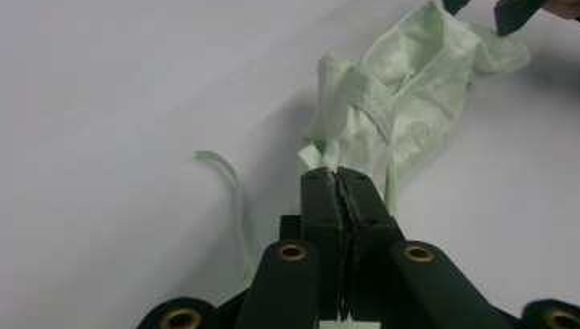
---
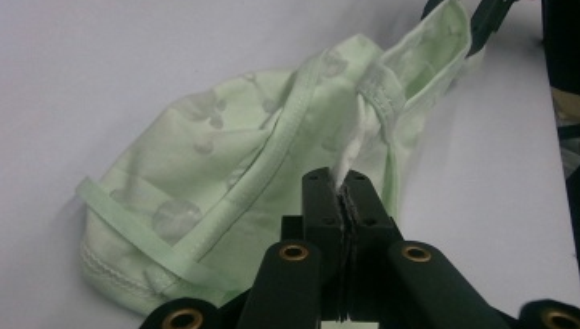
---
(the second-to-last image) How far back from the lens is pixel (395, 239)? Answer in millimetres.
79 mm or so.
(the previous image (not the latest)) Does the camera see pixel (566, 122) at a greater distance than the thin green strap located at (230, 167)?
Yep
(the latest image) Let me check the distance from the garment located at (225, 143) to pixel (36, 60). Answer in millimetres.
Looks like 126 mm.
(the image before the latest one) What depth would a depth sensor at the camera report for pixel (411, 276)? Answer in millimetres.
Around 64 mm.
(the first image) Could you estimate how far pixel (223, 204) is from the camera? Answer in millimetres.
It's roughly 181 mm from the lens.
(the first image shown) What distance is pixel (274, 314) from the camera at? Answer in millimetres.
Roughly 56 mm.
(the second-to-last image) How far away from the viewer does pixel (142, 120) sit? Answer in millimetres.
Depth: 208 mm.
